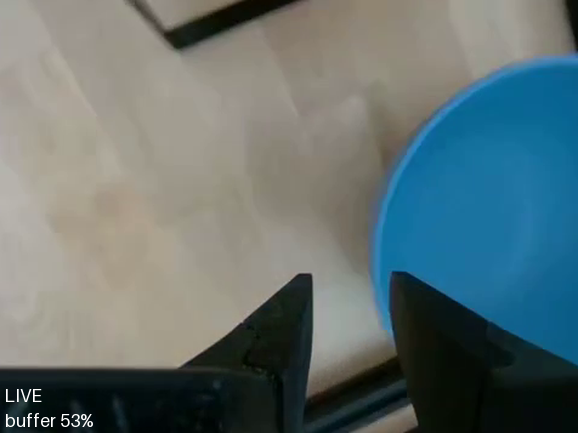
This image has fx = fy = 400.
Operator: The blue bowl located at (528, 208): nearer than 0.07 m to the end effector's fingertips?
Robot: No
